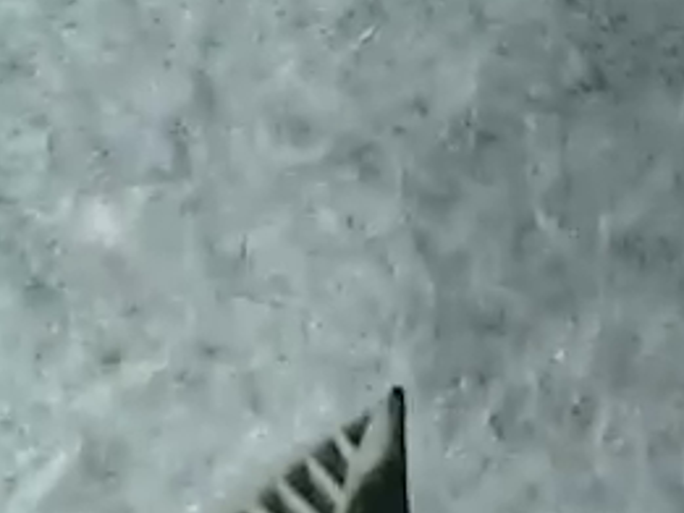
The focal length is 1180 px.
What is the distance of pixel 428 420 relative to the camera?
172 millimetres

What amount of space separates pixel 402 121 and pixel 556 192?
2.6 cm

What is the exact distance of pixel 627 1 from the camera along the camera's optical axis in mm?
172

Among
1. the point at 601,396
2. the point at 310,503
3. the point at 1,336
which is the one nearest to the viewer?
the point at 310,503

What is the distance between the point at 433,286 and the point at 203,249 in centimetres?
3.5

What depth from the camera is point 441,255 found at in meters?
0.174

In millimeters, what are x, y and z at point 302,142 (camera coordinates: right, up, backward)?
(-6, 17, -181)

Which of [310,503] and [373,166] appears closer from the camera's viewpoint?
[310,503]

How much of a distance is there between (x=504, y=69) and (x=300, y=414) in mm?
59

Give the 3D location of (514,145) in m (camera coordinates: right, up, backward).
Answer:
(0.025, 0.017, -0.173)

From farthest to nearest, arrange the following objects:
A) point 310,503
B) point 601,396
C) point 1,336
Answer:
point 1,336
point 601,396
point 310,503

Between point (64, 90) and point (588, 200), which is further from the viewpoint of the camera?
point (64, 90)

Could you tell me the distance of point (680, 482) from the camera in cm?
16.3

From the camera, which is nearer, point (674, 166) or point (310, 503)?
point (310, 503)

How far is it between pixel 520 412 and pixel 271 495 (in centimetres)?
6.3

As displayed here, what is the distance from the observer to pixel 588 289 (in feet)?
0.553

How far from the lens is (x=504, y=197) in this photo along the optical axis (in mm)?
173

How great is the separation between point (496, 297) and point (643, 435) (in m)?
0.029

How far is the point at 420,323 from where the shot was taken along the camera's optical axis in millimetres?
174

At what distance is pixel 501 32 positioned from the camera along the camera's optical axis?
17.5 cm

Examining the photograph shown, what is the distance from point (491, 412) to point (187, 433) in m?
0.045

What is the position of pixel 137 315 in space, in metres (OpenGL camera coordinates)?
(-0.030, -0.009, -0.184)

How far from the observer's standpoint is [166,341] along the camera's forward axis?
18.2cm
